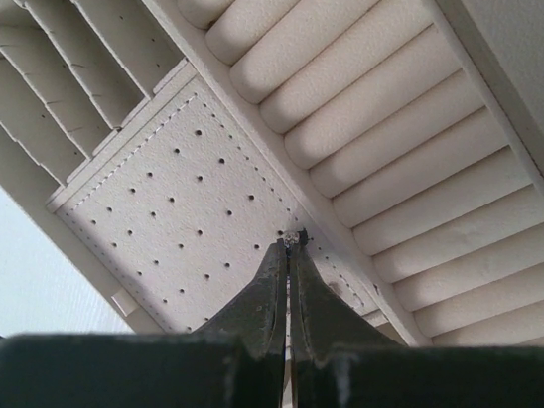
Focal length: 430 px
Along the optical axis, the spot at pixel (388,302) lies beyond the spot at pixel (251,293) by 4.7 centimeters.
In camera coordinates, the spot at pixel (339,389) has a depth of 3.4 centimeters.
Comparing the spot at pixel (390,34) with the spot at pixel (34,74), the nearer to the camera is the spot at pixel (390,34).
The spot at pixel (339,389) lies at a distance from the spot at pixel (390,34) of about 10.6 centimeters.
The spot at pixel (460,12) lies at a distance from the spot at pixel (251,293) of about 8.3 centimeters.
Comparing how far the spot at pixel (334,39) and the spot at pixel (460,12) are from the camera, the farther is the spot at pixel (334,39).
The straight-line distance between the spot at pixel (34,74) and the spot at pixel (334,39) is 11.0 centimeters.
